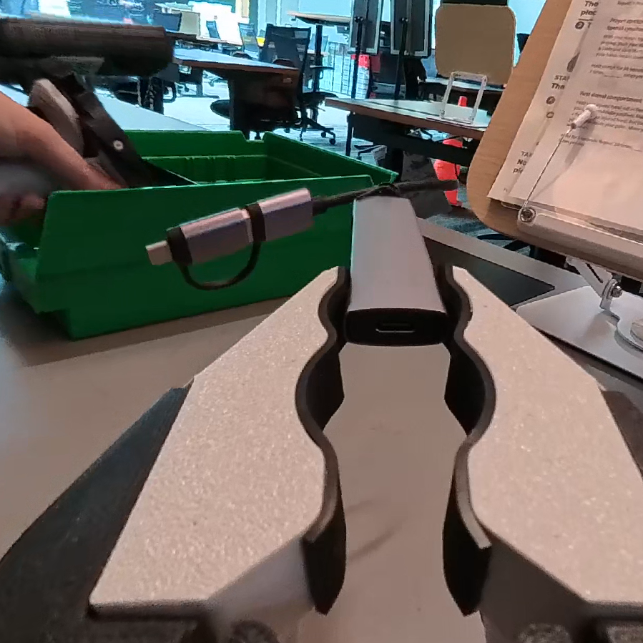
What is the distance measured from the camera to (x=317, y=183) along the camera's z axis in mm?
453

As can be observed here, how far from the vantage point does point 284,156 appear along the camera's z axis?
2.075 ft

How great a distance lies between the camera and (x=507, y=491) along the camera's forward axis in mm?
73

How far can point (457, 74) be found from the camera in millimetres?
2015

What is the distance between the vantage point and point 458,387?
10.4 cm

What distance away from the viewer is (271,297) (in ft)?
1.61

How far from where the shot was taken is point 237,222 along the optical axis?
0.20 meters

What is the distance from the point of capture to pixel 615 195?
0.37m

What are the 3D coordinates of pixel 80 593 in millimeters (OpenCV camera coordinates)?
(-26, 30, 68)

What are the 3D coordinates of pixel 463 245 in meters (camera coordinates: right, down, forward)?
(0.179, -0.093, 0.681)

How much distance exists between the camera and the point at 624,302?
1.772 feet
